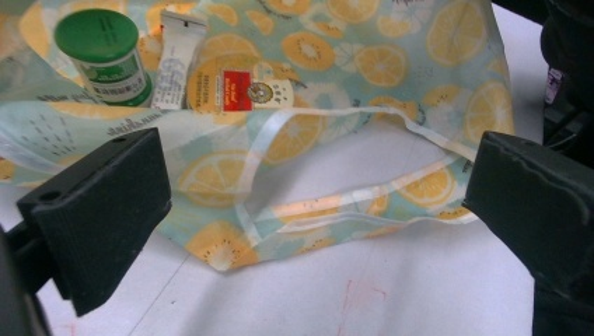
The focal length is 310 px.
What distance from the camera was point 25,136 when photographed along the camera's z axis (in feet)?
0.40

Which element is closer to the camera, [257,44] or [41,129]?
[41,129]

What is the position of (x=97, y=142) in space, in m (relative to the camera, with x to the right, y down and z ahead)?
(-0.078, -0.010, 0.118)

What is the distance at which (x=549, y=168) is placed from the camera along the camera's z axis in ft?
0.22

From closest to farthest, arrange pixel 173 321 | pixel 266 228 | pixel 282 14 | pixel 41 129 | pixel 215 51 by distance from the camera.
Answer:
pixel 41 129, pixel 173 321, pixel 266 228, pixel 215 51, pixel 282 14

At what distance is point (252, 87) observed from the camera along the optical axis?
0.20 metres

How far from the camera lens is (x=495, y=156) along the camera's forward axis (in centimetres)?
8.0

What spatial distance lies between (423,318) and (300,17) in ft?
0.87

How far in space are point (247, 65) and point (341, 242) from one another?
136 mm

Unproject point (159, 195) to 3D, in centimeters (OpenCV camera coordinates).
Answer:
(-3.8, 0.7, 8.3)

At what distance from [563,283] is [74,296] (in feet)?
0.33

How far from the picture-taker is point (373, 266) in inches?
7.33

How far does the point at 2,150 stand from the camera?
12.6 centimetres

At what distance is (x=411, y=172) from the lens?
22.5 cm

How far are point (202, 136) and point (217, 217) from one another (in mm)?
55

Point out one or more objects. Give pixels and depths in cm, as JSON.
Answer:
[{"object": "jar", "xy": [105, 58], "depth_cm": 15.7}, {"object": "tube", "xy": [174, 59], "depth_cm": 21.3}, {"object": "fruit-print bag", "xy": [392, 63], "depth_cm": 27.4}]

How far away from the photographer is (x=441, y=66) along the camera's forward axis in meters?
0.25
